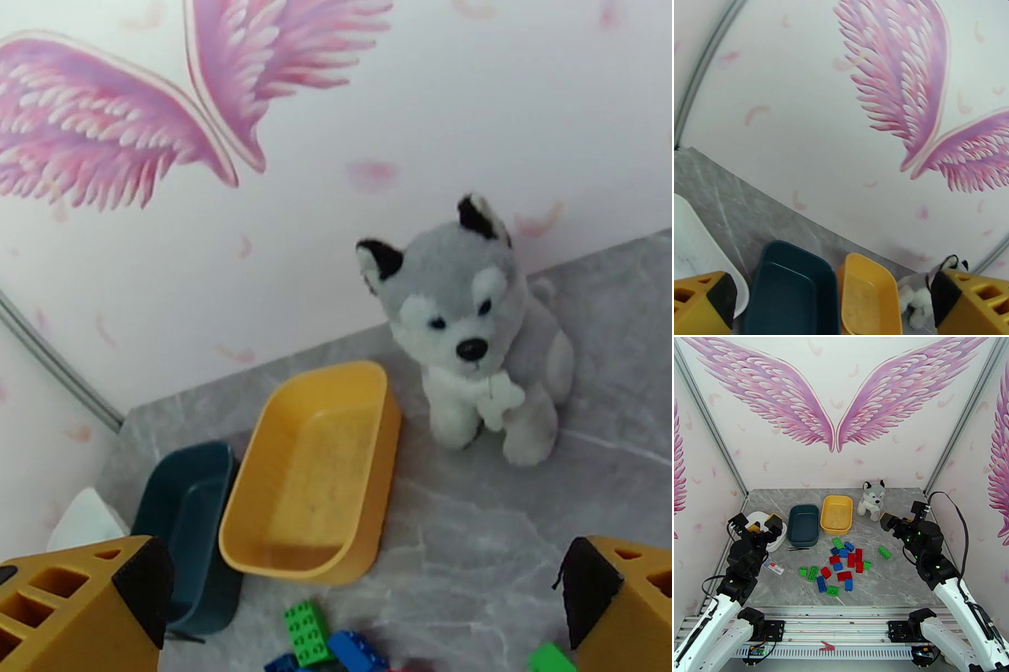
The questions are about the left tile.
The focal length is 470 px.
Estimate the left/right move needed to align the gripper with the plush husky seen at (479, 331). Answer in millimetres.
76 mm right, more or less.

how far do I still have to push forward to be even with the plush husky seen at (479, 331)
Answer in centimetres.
About 21.8 cm.

